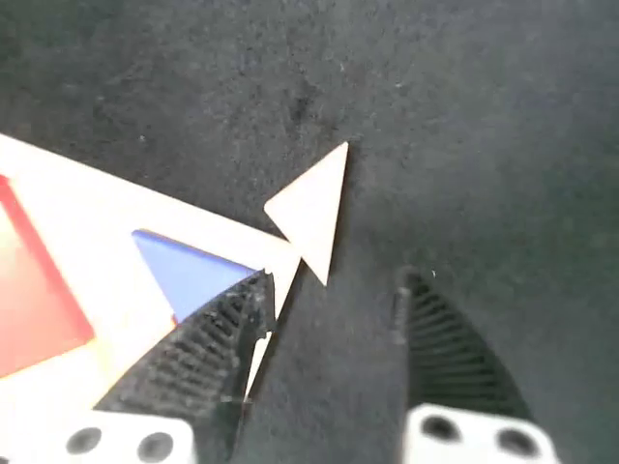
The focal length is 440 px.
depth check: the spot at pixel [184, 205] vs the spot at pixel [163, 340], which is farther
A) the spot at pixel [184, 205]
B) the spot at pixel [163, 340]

A)

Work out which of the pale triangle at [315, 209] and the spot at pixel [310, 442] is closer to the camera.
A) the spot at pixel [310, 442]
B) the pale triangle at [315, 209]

B)

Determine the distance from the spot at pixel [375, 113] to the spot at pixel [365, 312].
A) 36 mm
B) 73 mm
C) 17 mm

B)

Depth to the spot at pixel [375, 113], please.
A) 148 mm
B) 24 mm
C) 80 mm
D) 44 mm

A)

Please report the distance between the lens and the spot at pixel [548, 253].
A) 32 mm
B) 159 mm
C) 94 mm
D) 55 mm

B)

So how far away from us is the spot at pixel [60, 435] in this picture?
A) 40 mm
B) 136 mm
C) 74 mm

C)

